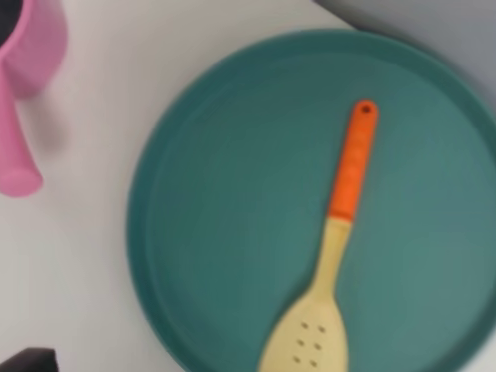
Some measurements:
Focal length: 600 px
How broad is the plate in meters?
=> That'd be about 0.222 m.
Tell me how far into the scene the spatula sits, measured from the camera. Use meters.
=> It's roughly 0.341 m from the lens.
